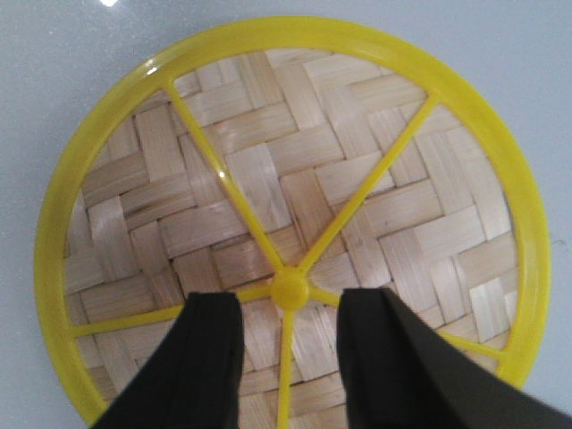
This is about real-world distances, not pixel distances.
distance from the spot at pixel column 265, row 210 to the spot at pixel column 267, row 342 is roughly 5.2 centimeters
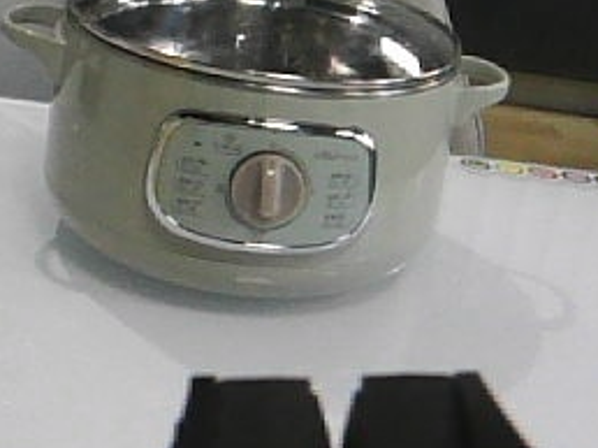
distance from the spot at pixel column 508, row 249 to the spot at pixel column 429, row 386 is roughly 67.8 centimeters
